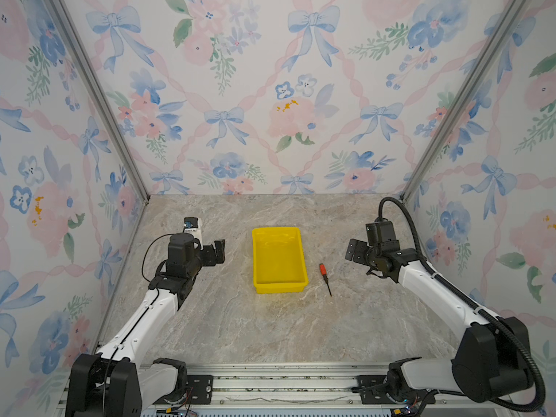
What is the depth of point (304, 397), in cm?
74.9
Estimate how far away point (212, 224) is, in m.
1.13
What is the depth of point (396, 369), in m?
0.68
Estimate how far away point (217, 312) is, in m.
0.90
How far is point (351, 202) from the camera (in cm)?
121.3
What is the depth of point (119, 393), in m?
0.40
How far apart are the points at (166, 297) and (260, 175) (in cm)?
74.0
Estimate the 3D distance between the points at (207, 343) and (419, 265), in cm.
62.9
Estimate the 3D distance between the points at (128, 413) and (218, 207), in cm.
85.9
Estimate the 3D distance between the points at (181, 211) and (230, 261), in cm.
33.9
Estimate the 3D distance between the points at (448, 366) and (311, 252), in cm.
58.9
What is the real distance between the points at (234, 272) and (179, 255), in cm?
38.8
